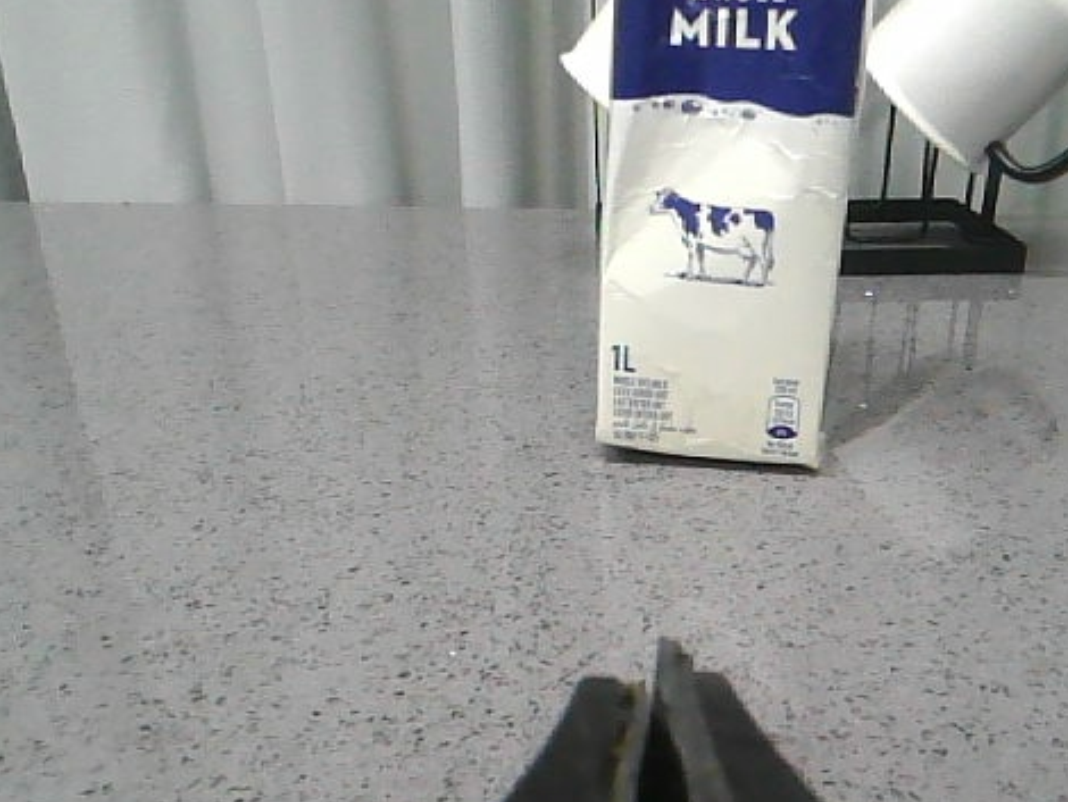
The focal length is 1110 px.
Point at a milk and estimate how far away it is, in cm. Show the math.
Location: (732, 87)
Opposite edges: (603, 218), (841, 231)
Size in the image = √((841 − 603)² + (231 − 218)²) = 238 px
Real size ≈ 7.1 cm
Depth = focal length × real size / size in the image = 1110 × 7.1 / 238 = 33.1 cm
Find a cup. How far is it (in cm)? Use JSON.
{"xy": [971, 64], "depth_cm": 51.9}
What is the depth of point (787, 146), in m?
0.316
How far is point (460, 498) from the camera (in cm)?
34.6
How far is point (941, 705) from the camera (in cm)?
24.9
